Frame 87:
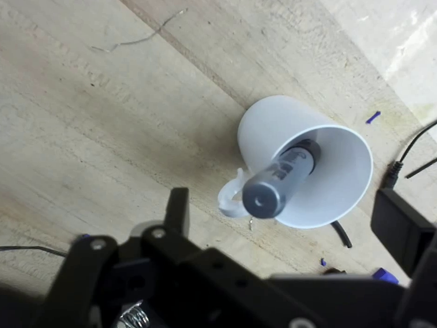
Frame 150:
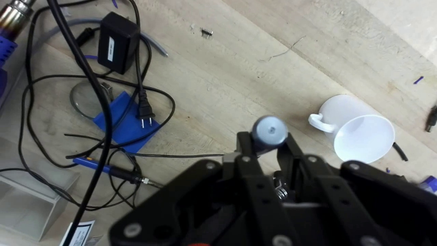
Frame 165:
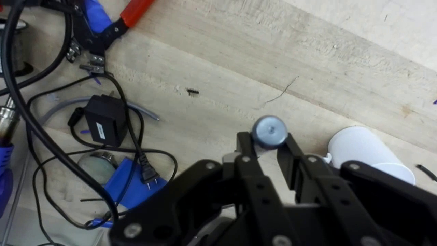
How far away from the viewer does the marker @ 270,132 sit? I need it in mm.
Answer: 155 millimetres
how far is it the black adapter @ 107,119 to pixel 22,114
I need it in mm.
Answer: 80 millimetres
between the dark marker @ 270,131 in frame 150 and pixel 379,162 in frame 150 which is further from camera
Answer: pixel 379,162 in frame 150
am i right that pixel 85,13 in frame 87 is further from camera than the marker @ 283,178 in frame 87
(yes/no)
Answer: yes
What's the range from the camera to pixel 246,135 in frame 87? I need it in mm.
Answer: 249 millimetres
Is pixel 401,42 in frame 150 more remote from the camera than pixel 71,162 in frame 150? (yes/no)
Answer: no
